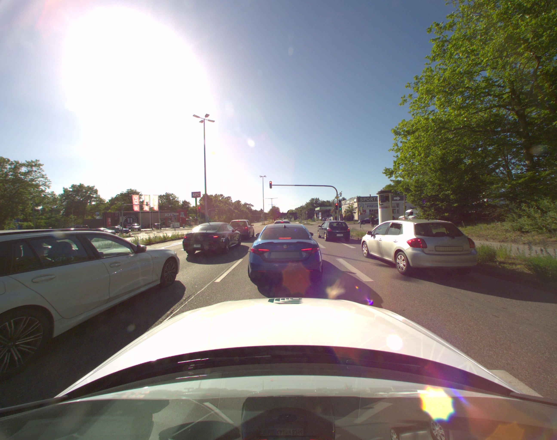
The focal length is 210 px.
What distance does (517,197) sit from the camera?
10.0m

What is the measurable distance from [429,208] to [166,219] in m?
77.9

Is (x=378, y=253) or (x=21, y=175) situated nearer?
(x=378, y=253)

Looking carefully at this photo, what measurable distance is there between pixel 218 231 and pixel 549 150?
16.3 meters

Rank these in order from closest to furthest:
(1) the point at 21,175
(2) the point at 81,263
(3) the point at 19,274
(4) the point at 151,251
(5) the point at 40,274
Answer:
(3) the point at 19,274, (5) the point at 40,274, (2) the point at 81,263, (4) the point at 151,251, (1) the point at 21,175

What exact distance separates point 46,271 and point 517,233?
1540 centimetres

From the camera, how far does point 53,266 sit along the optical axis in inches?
99.3

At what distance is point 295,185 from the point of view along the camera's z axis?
2488 centimetres

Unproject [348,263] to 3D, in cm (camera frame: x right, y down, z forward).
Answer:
(227, 152, 721)

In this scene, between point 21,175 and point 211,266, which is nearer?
point 211,266

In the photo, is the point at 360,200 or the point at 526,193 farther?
the point at 360,200

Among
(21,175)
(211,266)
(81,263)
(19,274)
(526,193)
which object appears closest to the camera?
(19,274)

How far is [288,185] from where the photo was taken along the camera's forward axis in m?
24.8

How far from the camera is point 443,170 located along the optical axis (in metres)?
14.0

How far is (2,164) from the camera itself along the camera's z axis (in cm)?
1879

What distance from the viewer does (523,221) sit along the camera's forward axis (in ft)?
30.6

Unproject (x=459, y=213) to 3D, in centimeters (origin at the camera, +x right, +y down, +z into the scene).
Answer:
(1185, -36, 1395)

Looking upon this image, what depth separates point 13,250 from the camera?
2.27 m

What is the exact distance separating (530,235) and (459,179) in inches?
331

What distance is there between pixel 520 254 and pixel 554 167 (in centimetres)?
713

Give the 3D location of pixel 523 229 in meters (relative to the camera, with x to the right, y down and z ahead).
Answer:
(10.88, 0.48, 9.42)

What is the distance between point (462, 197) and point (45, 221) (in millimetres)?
118733

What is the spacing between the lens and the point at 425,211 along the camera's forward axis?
15589 millimetres
